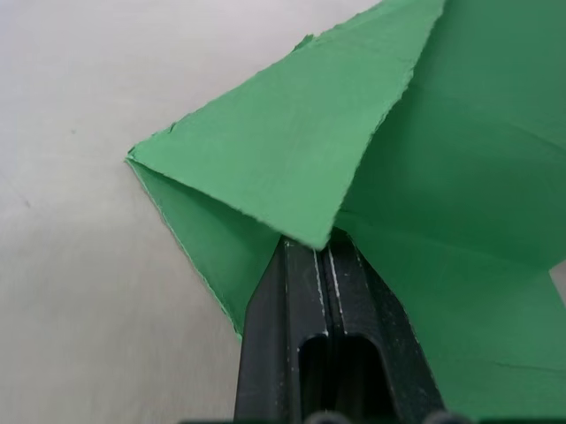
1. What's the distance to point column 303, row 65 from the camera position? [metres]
~0.094 m
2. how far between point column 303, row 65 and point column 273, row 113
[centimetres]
~1.6 cm
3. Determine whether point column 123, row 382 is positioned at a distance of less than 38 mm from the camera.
Nope
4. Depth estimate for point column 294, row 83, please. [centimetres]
~9.2 cm
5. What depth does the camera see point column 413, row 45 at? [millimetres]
~85 mm
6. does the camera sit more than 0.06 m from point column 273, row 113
Yep
